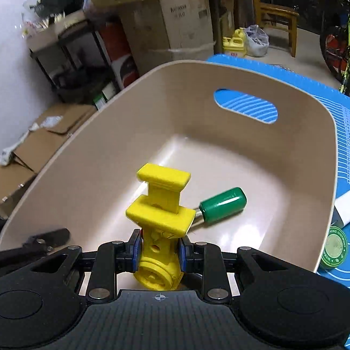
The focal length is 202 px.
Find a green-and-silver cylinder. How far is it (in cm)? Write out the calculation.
Position in the image: (223, 204)
Endpoints: (215, 195), (225, 218)
Size in the image = sqrt((225 - 215)^2 + (218 - 195)^2) = 25 px
Real size: about 2.7 cm
Distance from the camera = focal length * real size / size in the image = 202 * 2.7 / 25 = 21.8 cm
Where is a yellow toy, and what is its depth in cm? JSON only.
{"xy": [161, 215], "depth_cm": 11.5}
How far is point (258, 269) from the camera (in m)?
0.067
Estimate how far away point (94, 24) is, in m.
0.613
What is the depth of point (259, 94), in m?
0.180
